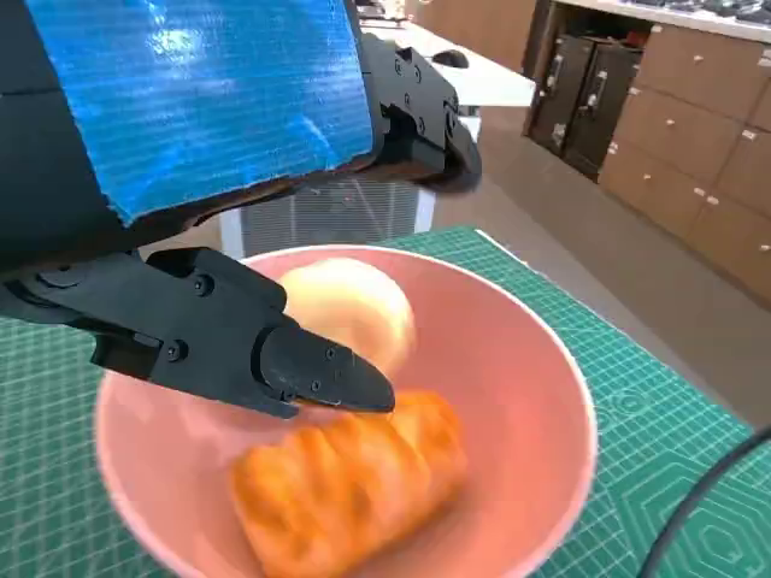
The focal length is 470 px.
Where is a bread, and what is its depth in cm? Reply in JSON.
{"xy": [322, 499], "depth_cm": 18.0}
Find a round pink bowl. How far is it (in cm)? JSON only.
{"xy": [512, 382], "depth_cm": 24.2}
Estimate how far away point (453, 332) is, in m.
0.28
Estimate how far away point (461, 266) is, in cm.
48.2
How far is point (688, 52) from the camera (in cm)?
230.1
